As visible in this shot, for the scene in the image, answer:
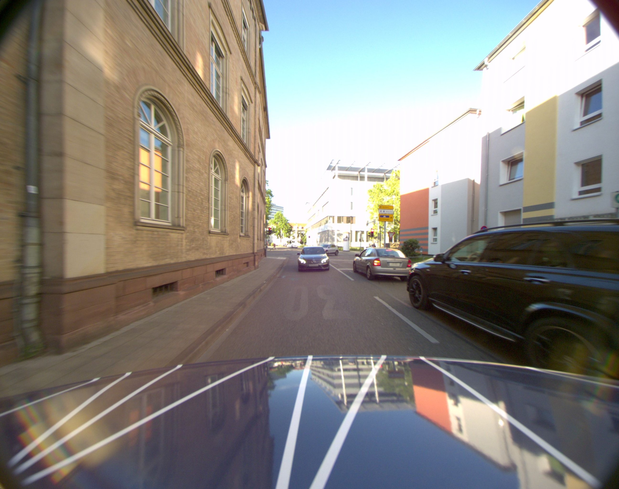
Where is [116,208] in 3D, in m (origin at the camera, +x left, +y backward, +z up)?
(3.28, -3.67, 0.65)

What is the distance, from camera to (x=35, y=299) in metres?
2.69

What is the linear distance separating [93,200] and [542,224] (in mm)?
14874

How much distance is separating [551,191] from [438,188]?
11.9 metres

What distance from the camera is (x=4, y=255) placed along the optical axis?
2577mm

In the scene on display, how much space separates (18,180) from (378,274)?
8696 millimetres

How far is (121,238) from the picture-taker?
3.78m

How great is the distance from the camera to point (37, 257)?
8.93 feet

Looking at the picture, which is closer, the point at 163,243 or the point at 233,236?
the point at 163,243

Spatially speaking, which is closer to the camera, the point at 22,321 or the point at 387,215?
the point at 22,321

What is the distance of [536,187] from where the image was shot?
32.8 feet

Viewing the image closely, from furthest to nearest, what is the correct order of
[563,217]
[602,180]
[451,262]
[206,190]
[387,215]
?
[387,215]
[563,217]
[602,180]
[206,190]
[451,262]

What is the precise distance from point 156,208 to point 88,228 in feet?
7.52

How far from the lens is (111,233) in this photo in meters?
3.57

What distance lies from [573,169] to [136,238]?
14.8m

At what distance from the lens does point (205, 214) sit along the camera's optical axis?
22.0 feet

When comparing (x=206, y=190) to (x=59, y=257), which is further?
(x=206, y=190)

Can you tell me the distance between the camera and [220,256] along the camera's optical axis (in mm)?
7787

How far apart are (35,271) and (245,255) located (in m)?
7.98

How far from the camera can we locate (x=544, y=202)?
9.63 meters

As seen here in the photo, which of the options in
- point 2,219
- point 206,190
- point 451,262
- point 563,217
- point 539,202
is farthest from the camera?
point 539,202

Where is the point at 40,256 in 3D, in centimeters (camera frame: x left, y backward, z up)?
(338, -272, -12)

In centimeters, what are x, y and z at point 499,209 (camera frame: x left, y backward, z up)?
(-1031, -1185, 203)
